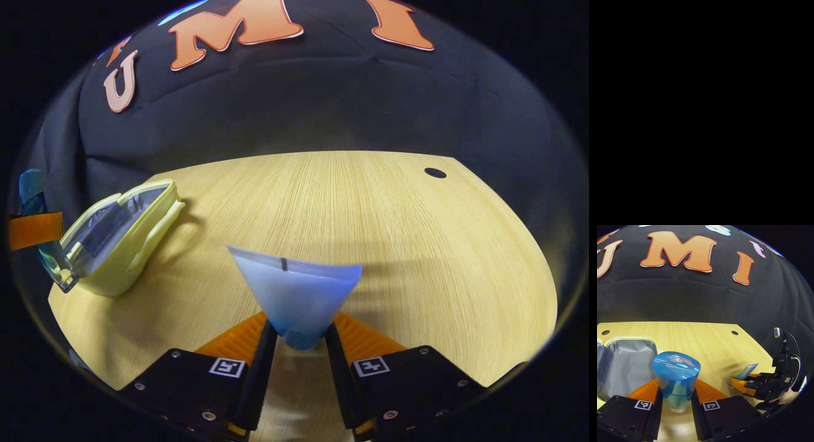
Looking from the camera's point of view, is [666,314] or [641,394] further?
[666,314]

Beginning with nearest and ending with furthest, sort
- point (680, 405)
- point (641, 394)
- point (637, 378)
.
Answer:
point (641, 394)
point (680, 405)
point (637, 378)

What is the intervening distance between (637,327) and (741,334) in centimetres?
71.5

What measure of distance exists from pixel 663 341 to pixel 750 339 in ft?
1.938

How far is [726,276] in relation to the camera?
49.7 centimetres

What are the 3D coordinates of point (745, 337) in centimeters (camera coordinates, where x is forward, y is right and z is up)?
(67.0, 29.8, -3.4)

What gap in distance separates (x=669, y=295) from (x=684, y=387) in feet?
1.703

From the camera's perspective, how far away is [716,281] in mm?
504

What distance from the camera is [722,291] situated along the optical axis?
56.5 cm

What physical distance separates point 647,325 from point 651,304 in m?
0.154

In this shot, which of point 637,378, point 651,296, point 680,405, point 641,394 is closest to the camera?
point 641,394

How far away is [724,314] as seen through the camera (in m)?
0.713

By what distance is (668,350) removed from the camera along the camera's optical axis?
0.398 m

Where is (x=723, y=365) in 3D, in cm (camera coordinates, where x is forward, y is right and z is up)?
(40.0, 8.7, -15.8)

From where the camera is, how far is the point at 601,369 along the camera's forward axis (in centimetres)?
15.1

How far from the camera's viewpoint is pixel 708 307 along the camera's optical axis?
2.037ft

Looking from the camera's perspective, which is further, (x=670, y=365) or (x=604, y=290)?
(x=604, y=290)

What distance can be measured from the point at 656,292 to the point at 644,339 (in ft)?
0.968

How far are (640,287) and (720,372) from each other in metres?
0.593

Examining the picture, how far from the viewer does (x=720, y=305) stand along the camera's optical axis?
642 mm

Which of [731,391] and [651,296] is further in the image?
[651,296]

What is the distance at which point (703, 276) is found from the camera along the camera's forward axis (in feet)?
1.497

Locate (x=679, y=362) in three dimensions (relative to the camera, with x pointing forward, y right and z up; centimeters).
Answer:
(7.8, -2.1, -2.9)
